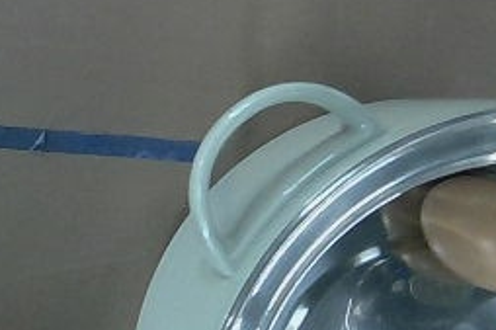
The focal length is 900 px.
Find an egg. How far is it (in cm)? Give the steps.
Location: (491, 233)
Opposite edges: (493, 180), (493, 289)
Size in the image = 289 - 180 = 109 px
Physical size ~ 4.6 cm
Depth = focal length * physical size / size in the image = 900 * 4.6 / 109 = 38.0 cm
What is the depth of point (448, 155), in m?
0.303
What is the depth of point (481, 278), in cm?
38.1
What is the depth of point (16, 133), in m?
0.408
